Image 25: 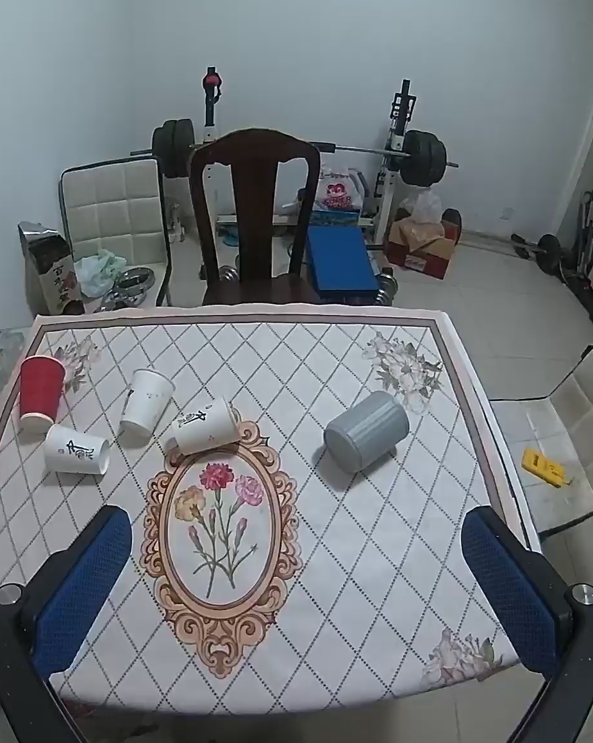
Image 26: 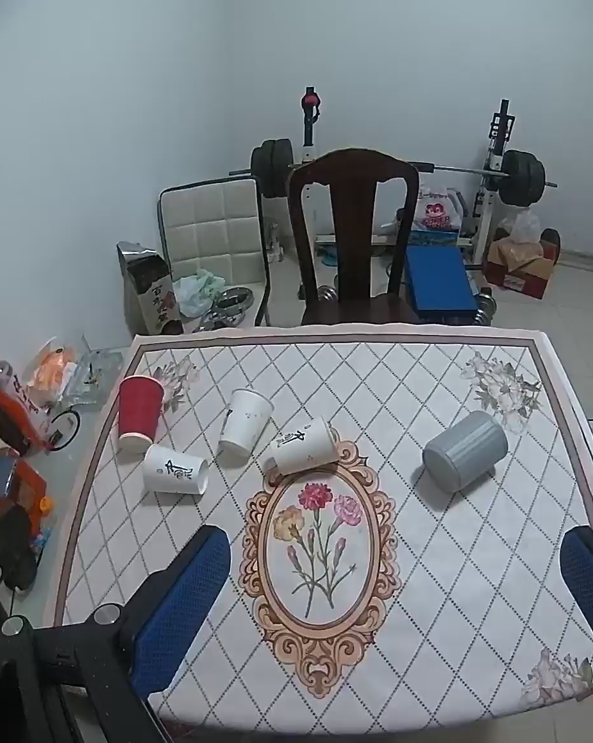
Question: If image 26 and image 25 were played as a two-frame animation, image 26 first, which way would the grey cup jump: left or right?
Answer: Left.

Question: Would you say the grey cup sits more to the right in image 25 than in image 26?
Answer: No.

